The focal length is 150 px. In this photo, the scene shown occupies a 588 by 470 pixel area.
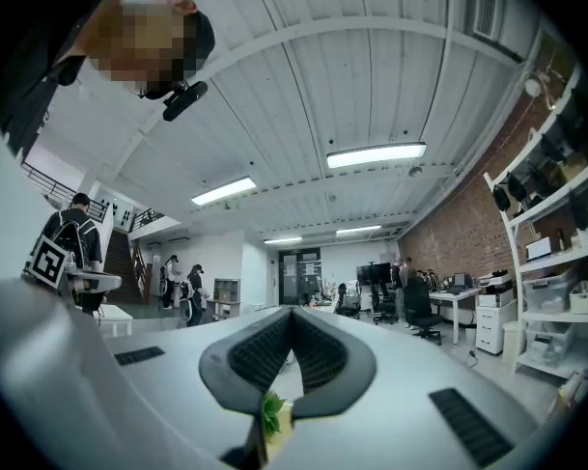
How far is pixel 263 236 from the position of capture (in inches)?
194.87

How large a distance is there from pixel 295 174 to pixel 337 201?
1.251 meters

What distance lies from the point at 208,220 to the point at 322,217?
3.209 m

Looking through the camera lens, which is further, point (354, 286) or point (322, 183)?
point (354, 286)

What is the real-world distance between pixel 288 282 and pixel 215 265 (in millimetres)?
2811

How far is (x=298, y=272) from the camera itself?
220.23 inches

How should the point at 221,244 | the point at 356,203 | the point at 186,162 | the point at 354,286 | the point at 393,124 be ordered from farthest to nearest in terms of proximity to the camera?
the point at 221,244, the point at 354,286, the point at 356,203, the point at 186,162, the point at 393,124

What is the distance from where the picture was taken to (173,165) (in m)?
1.834

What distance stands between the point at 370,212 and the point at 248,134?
3.366 meters

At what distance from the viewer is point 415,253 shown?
3.488 meters

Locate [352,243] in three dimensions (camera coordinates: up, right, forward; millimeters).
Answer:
(-319, 2159, 5106)

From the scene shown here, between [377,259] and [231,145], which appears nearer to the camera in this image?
[231,145]

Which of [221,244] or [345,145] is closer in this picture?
[345,145]

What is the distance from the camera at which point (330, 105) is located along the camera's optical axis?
1236 mm

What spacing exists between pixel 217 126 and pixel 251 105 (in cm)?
51.2

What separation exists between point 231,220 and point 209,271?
5.748 ft

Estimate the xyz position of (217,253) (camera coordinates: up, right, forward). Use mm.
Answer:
(-568, -2357, 4169)

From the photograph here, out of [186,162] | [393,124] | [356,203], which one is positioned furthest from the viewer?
[356,203]

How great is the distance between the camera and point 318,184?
2424 millimetres

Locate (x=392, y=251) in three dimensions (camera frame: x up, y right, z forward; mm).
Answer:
(-583, 3500, 4583)

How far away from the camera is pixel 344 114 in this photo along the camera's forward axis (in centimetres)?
132.0

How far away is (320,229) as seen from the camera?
4333mm

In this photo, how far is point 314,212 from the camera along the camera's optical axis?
3.626 meters
